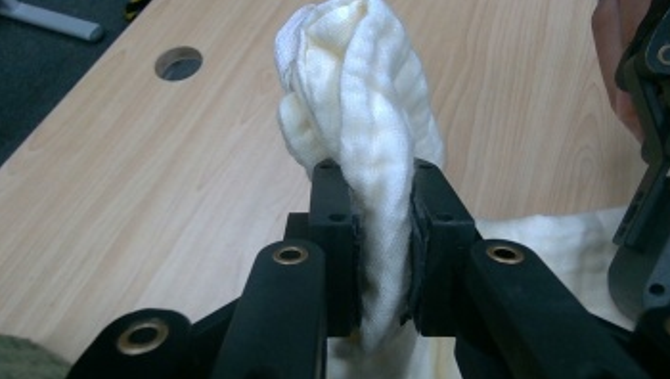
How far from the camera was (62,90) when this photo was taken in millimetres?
1328

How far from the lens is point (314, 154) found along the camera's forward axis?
119mm

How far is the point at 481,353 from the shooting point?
0.072 m

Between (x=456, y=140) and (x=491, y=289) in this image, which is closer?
(x=491, y=289)

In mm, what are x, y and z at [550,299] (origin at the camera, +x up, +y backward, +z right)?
(-17, -62, 33)

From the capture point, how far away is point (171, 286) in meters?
0.313

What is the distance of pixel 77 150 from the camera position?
382mm

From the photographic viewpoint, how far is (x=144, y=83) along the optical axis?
1.375 feet

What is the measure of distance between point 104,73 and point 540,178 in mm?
432

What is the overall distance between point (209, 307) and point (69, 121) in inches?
9.54

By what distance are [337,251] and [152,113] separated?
0.371m

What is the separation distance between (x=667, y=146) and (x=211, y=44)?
42.6 cm

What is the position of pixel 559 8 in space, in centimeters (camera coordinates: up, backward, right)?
(19.4, -44.1, 24.1)

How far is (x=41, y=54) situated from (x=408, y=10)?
1.471 meters

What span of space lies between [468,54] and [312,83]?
0.354 meters

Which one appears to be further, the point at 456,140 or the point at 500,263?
the point at 456,140

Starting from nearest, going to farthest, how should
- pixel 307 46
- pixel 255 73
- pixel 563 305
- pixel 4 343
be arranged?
pixel 563 305
pixel 307 46
pixel 4 343
pixel 255 73

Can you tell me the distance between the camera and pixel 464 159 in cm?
35.2

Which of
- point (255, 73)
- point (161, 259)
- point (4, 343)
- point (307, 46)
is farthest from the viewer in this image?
point (255, 73)

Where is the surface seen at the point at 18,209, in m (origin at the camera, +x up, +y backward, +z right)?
(-0.017, -0.355, -0.271)

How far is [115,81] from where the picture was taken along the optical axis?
1.388 feet

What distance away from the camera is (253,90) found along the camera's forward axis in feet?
1.331

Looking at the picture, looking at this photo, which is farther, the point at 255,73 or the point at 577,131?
the point at 255,73
